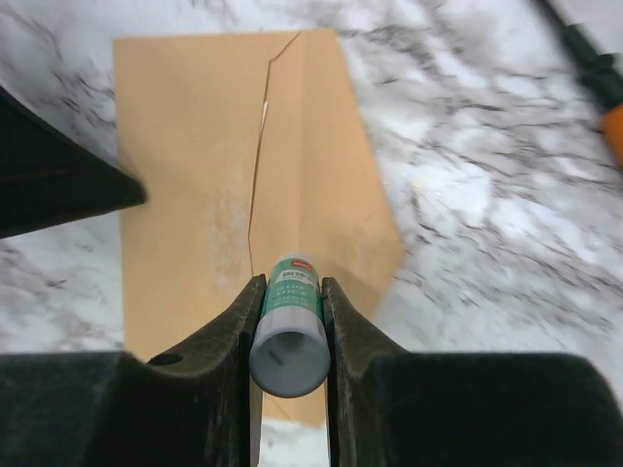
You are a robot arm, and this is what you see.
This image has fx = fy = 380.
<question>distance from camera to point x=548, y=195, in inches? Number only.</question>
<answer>7.6</answer>
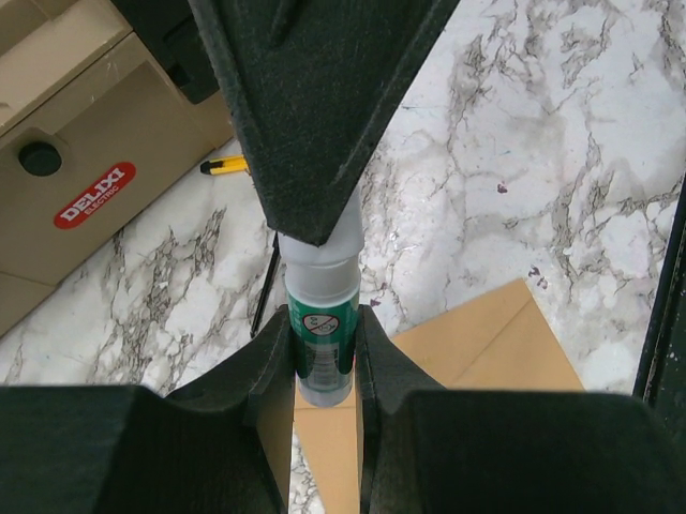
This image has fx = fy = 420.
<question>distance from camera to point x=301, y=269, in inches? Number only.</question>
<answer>4.1</answer>
